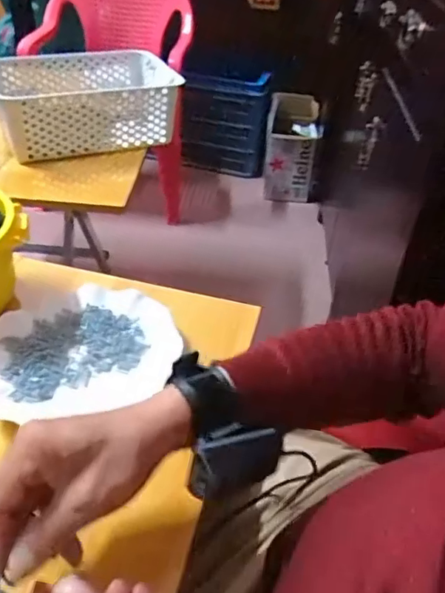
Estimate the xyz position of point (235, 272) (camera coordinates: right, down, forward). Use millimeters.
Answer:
(39, -74, 1618)

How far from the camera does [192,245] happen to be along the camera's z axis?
1.60 meters

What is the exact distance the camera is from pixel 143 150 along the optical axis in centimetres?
91.2

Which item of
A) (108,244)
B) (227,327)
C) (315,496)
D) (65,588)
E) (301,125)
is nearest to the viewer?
(65,588)

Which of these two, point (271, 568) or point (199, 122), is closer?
point (271, 568)

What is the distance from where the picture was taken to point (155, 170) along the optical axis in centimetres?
178.5

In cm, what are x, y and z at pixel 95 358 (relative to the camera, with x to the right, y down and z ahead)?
(-12.3, 6.0, 52.2)

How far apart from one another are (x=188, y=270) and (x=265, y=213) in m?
0.37

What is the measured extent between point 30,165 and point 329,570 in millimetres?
718

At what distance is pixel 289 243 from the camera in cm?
168.7

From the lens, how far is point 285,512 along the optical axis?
0.47m

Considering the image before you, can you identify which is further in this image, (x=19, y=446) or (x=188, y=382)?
(x=188, y=382)

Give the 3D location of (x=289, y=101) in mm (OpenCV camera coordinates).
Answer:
(216, -631, 1693)

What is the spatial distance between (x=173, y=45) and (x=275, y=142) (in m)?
0.44

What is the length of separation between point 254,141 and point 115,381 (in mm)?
1446

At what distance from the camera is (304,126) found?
1.73 m

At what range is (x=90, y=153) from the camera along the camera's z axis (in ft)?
2.88

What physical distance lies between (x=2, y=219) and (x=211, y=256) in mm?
1097

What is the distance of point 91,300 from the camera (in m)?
0.57

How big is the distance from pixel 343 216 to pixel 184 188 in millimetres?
554

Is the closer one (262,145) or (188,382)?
(188,382)

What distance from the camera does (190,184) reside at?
1.83 metres

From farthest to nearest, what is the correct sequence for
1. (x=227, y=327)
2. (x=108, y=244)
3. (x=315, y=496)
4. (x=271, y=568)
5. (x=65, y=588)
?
(x=108, y=244) > (x=227, y=327) > (x=315, y=496) > (x=271, y=568) > (x=65, y=588)
